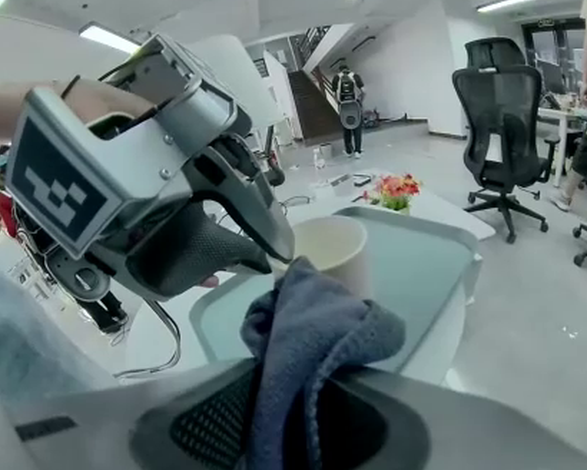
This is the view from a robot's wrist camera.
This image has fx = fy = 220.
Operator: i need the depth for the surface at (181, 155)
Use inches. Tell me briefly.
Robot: Estimated at 3.7 in.
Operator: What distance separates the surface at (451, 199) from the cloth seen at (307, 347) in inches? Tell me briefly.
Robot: Looks like 85.2 in.
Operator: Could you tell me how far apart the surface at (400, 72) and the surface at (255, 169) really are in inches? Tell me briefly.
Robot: Roughly 220.4 in in a straight line.
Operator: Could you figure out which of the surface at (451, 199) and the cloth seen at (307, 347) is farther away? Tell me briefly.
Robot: The surface at (451, 199) lies farther out.
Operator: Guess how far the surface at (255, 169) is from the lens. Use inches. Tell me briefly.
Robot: About 5.7 in from the camera.
